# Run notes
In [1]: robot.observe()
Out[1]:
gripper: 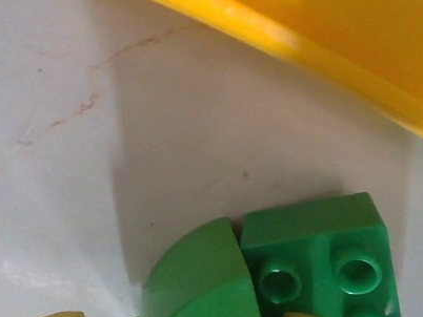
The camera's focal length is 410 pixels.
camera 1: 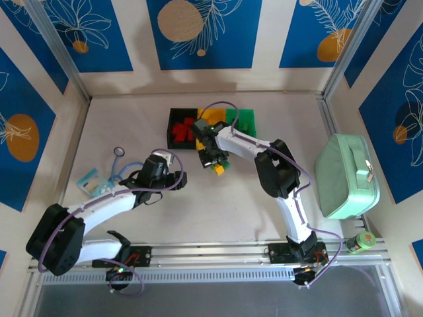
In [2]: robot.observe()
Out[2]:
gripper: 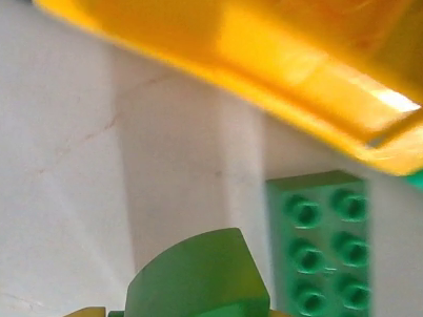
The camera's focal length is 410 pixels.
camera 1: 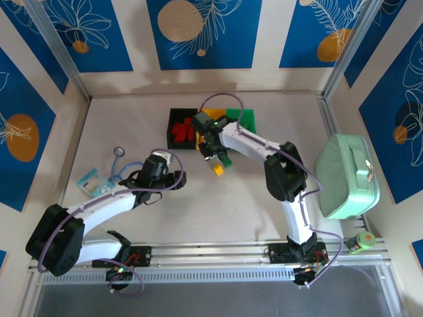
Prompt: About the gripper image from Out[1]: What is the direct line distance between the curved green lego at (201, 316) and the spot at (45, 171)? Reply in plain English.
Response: It comes to 54mm.

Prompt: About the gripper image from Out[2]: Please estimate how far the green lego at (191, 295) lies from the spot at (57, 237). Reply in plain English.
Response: Around 90mm.

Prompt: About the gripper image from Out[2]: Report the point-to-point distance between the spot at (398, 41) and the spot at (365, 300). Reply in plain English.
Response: About 89mm apart.

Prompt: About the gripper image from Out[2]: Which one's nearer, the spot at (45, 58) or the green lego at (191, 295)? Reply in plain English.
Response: The green lego at (191, 295) sits closer.

